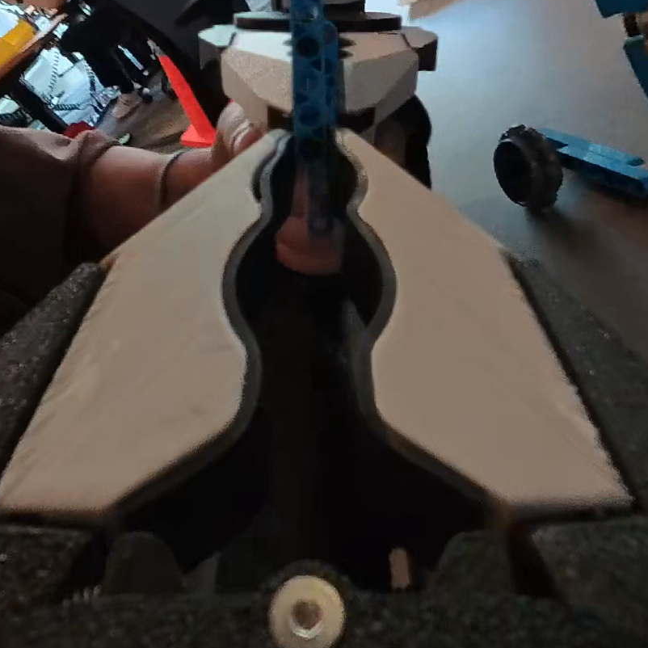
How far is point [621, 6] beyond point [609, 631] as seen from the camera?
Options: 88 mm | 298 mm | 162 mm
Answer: 162 mm
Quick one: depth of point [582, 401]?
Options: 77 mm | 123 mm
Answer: 77 mm
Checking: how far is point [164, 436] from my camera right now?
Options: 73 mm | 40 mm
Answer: 73 mm
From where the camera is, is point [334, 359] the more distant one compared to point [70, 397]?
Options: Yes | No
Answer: Yes
